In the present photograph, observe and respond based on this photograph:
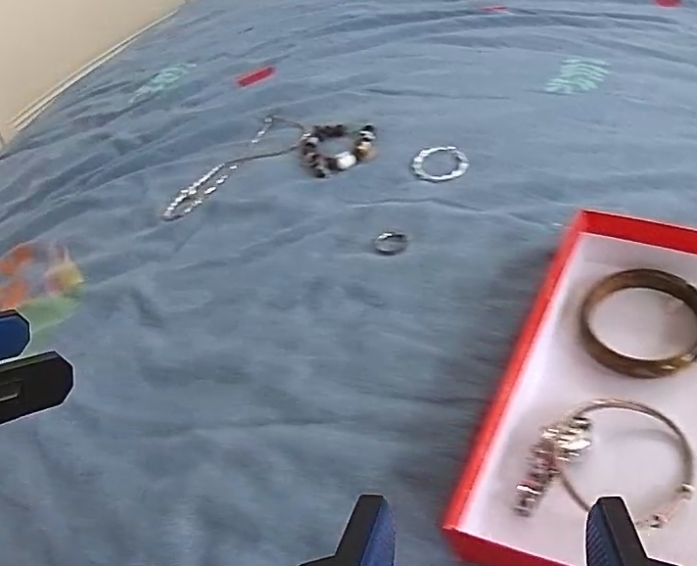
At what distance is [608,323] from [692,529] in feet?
0.414

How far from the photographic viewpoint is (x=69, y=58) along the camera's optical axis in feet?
4.292

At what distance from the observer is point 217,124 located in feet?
1.932

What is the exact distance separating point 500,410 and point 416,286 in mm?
118

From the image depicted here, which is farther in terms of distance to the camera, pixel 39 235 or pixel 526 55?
pixel 526 55

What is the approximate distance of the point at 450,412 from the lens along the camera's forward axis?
0.939 feet

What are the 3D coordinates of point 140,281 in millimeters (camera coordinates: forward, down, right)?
(439, -4, -158)

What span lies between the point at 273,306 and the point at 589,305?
0.626 ft

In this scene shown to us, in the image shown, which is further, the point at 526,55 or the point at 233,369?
the point at 526,55

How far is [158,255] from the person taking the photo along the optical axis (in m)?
0.457

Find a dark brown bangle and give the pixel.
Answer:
[647, 327]

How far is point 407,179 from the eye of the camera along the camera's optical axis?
1.453 ft

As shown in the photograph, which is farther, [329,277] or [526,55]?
[526,55]

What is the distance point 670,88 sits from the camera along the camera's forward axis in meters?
0.503

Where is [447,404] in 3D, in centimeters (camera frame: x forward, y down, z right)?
(29.0, 6.0, 4.8)

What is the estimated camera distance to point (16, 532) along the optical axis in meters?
0.306

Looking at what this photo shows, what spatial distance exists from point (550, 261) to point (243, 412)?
0.647 ft

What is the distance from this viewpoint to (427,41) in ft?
2.147
